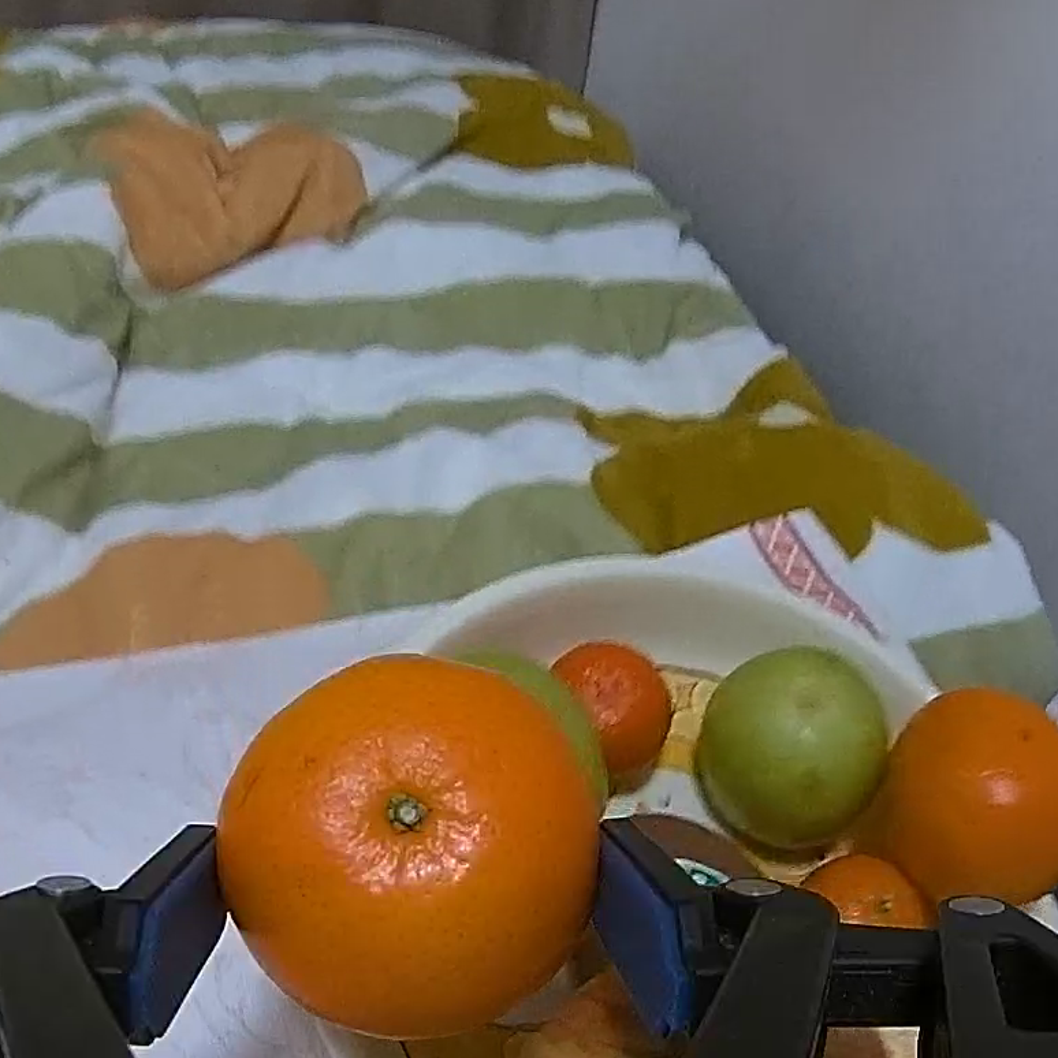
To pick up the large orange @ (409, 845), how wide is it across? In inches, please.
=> 2.1 in
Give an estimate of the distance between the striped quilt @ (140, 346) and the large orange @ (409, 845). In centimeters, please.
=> 59.6 cm
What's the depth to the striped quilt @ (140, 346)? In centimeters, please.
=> 65.6 cm
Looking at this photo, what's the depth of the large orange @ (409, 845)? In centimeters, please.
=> 12.9 cm
